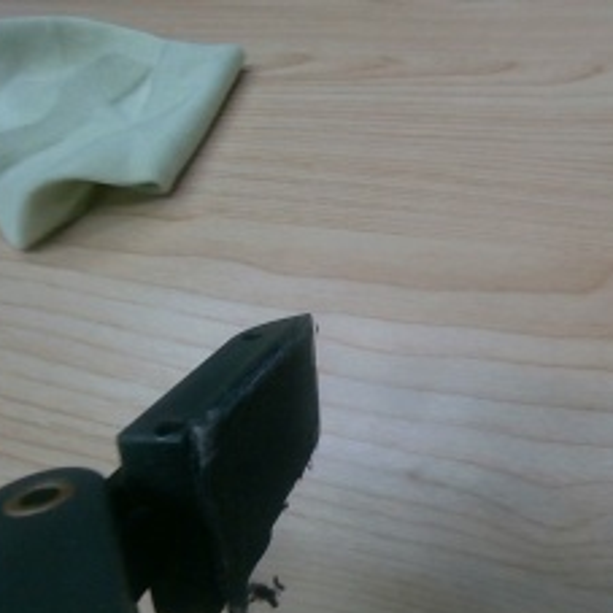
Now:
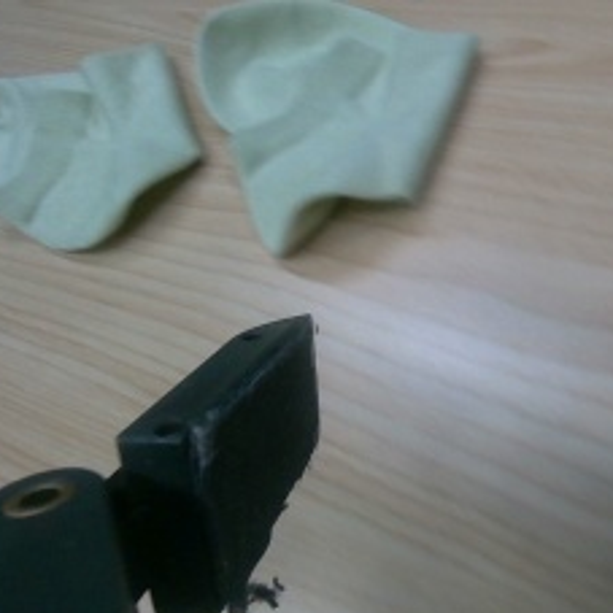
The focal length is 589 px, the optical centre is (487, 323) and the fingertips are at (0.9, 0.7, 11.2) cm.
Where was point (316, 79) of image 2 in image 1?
[76, 88]
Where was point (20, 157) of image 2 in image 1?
out of view
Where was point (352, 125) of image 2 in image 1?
[109, 126]
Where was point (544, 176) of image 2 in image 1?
[298, 162]
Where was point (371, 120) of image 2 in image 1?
[129, 121]
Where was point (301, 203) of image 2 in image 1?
[37, 189]
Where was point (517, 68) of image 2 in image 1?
[282, 77]
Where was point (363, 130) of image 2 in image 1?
[119, 130]
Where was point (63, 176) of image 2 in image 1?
out of view
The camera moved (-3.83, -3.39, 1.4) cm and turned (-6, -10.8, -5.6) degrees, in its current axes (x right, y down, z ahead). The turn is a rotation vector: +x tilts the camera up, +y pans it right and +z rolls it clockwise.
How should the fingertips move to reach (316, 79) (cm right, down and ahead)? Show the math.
In image 1: (76, 88)
Lens distortion: small
Without the rotation = (76, 88) rotated by (6, 10.8, 5.6) degrees = (234, 9)
Parallax in x = 234 - 316 = -82 px
Pixels from centre = 234 - 487 = -253 px
Depth = (focal length * move right - pixels from centre * move ahead) / parallax = (589 * (-3.83) - (-253) * 1.4) / (-82) = (-2255.87 - (-354.2)) / (-82) = -1901.67 / (-82) = 23.2 cm
Right of the camera = (x - centre x) * depth / focal length = (316 - 487) * 23.2 / 589 = -6.7 cm
Down from the camera = (y - centre y) * depth / focal length = (79 - 323) * 23.2 / 589 = -9.6 cm
Offset = (right, down, depth) - fingertips = (-6.7, -9.6, 23.2) - (0.9, 0.7, 11.2) = (-7.6, -10.3, 12.0) cm
Between the fingers? no
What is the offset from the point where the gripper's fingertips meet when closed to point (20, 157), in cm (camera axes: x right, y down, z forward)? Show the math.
In image 1: out of view, so can't triangulate
Depth by eye ~ 23.0 cm
Right of the camera ~ -18.5 cm
Down from the camera ~ -6.5 cm
Offset = (right, down, depth) - fingertips = (-18.5, -6.5, 23.0) - (0.9, 0.7, 11.2) = (-19.4, -7.2, 11.8) cm
Between the fingers? no
